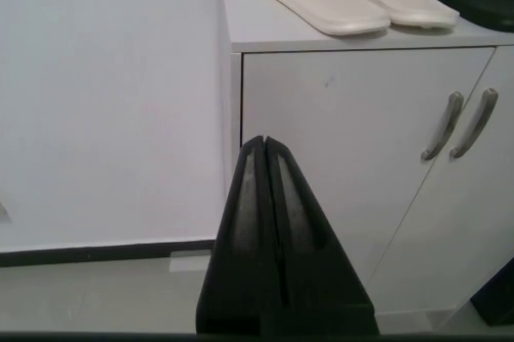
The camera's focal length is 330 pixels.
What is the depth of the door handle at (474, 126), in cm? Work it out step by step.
Actual size ≈ 8.7 cm
Endpoints: (456, 158), (495, 90)
Size in the image = √((495 - 456)² + (158 - 90)²) = 78 px
Depth = focal length × actual size / size in the image = 330 × 8.7 / 78 = 36.8 cm
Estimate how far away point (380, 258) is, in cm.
55.7
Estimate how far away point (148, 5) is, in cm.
51.3
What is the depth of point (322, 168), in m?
0.391
